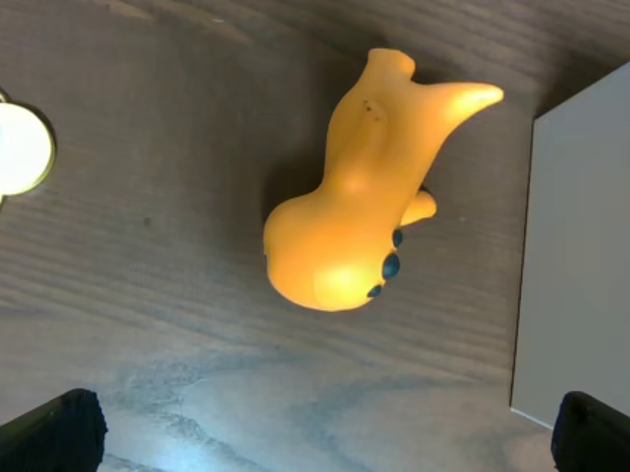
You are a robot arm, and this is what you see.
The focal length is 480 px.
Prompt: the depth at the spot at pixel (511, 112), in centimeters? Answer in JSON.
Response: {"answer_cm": 31.0}

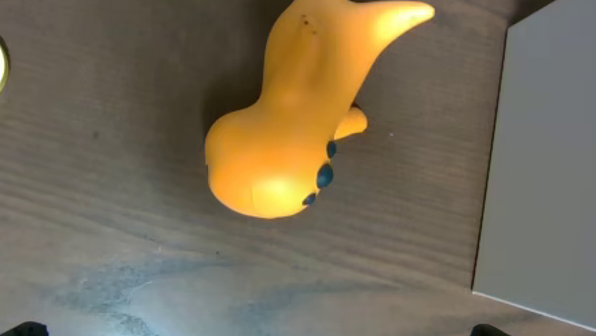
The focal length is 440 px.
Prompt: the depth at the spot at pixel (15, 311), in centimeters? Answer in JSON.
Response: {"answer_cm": 23.6}

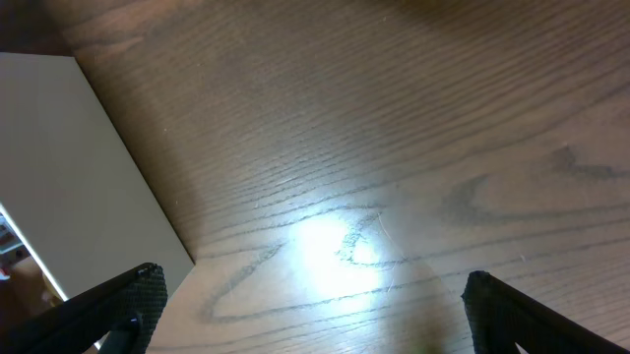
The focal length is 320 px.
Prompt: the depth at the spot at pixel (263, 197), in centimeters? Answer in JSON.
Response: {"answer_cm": 25.0}

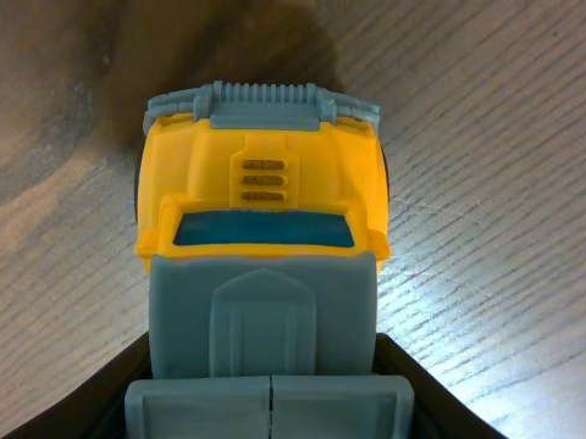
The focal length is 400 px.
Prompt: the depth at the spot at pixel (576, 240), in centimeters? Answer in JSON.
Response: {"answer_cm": 14.6}

